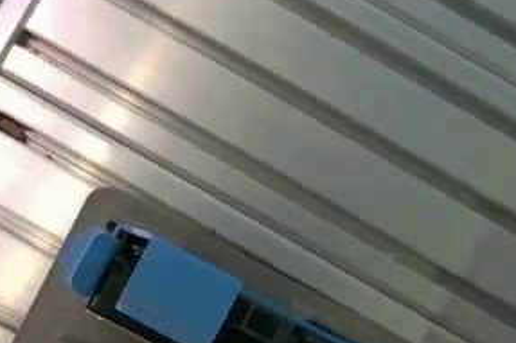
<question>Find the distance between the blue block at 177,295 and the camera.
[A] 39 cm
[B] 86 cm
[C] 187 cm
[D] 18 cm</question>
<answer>[D]</answer>
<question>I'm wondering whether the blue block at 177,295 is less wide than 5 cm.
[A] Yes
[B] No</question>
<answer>[A]</answer>
